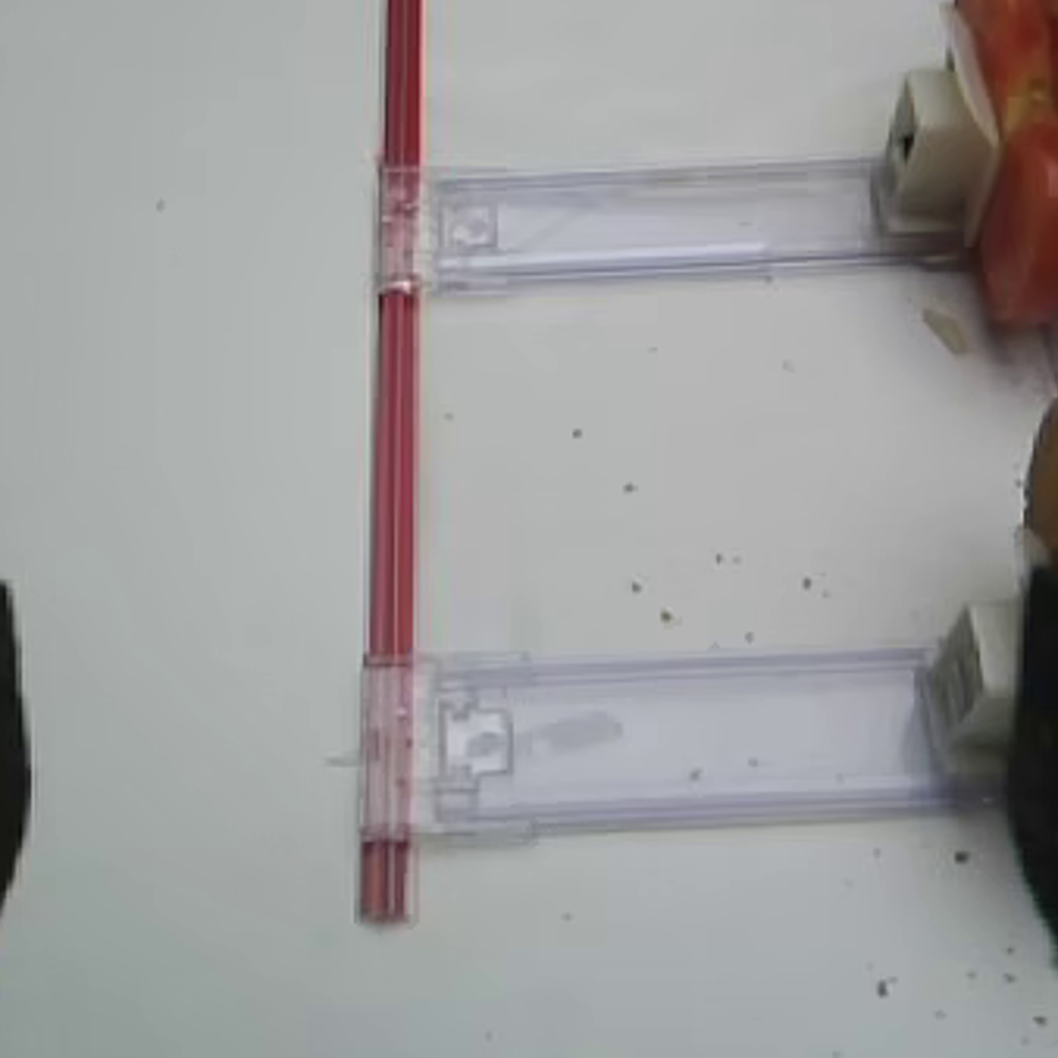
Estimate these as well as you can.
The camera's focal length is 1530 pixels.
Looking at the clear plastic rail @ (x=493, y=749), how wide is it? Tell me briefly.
About 0.035 metres.
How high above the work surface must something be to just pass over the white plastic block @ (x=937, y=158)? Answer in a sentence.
Its top is 0.046 metres up.
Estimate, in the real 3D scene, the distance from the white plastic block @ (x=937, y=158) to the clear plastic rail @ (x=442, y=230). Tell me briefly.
Roughly 0.128 metres.
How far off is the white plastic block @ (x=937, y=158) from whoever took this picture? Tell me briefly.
Close to 0.371 metres.
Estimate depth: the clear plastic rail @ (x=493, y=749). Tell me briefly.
Close to 0.333 metres.
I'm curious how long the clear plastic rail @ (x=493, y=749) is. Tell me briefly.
About 0.121 metres, I think.
